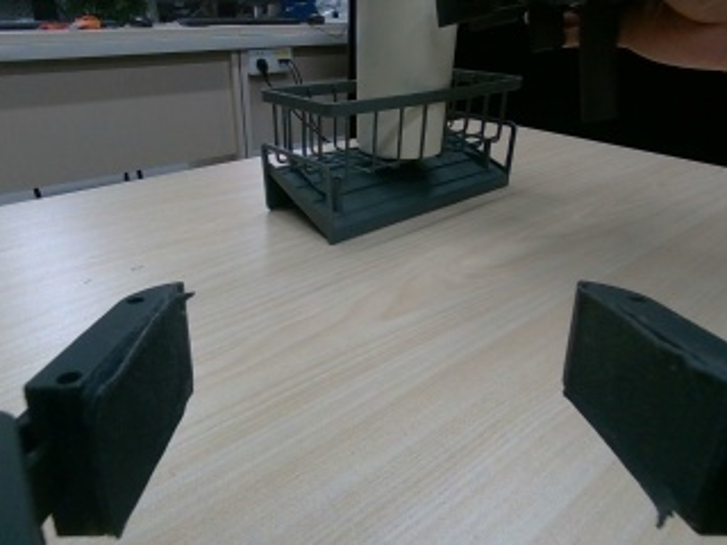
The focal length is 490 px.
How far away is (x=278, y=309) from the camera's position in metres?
0.299

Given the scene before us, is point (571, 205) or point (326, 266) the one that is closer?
point (326, 266)

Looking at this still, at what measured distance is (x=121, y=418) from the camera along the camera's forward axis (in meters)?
0.070

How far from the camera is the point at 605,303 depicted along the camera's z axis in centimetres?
9.1

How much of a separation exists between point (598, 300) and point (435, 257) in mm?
275

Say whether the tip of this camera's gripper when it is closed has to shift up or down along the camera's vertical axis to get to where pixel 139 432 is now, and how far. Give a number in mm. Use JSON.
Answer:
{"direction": "down", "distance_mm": 18}

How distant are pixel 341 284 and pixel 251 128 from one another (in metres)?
1.680

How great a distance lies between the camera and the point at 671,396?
76 mm

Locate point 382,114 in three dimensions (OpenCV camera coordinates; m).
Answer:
(0.015, -0.132, 0.412)

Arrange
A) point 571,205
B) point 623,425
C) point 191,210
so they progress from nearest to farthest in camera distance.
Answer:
point 623,425 → point 191,210 → point 571,205

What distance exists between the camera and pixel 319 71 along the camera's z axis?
192.7cm

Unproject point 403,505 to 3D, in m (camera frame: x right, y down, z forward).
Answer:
(0.015, 0.087, 0.184)

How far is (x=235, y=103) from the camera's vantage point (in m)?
1.797

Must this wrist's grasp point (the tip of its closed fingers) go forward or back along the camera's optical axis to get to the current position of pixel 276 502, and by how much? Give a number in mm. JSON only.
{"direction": "forward", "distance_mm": 69}

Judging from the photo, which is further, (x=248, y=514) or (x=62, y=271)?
(x=62, y=271)

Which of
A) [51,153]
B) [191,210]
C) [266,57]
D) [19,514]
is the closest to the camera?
[19,514]

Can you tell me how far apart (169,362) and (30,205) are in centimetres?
45.6

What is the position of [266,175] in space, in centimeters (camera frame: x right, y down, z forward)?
(-8.5, -8.4, 42.7)

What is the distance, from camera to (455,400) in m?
0.235

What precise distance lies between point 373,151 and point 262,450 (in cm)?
29.7

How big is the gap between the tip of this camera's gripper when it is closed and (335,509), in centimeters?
10.6

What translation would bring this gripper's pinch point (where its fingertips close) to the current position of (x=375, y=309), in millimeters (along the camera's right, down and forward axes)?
(3, 15, 189)

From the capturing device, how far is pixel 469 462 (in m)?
0.204

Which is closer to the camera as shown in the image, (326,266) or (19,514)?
(19,514)

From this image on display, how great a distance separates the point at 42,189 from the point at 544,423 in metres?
1.757

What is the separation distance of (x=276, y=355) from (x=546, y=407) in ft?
0.445

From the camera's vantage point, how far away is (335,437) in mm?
212
